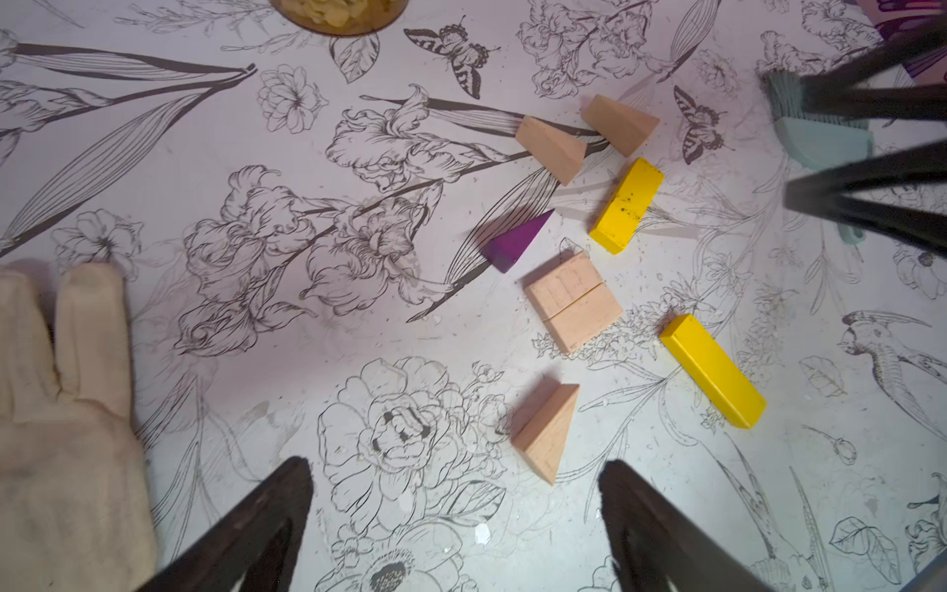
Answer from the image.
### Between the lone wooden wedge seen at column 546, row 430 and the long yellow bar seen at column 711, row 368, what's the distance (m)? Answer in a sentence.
The distance separating the lone wooden wedge and the long yellow bar is roughly 0.158 meters.

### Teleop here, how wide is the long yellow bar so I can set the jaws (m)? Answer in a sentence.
To grasp the long yellow bar, the gripper must open about 0.033 meters.

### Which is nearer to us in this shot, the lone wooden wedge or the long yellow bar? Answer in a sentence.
Between the long yellow bar and the lone wooden wedge, the nearer to the camera turns out to be the lone wooden wedge.

